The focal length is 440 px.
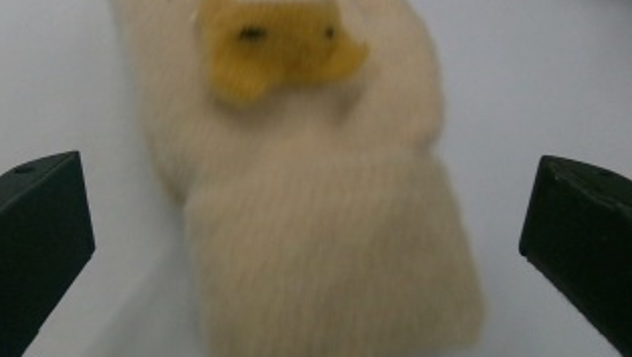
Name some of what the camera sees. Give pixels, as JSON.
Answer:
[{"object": "glove", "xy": [326, 241]}]

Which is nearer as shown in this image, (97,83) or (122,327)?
(122,327)

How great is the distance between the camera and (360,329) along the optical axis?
0.112 metres

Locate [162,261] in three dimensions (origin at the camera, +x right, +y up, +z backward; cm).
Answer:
(-5.0, -2.7, -13.8)

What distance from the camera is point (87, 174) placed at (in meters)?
0.143

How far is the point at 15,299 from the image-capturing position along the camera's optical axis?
61 millimetres

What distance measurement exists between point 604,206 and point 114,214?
131mm

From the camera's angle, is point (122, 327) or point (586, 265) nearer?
point (586, 265)

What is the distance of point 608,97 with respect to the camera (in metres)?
0.193

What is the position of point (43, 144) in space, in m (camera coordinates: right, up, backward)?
(-0.094, 0.012, -0.144)

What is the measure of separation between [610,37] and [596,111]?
0.141 feet

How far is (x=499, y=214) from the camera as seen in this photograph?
16.4 centimetres

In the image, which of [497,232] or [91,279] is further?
[497,232]

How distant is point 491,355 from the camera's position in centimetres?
14.6

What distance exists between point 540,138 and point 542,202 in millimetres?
110

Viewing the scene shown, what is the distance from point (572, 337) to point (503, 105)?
3.46 inches

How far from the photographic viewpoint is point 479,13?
0.646 ft

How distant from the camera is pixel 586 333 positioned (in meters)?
0.154
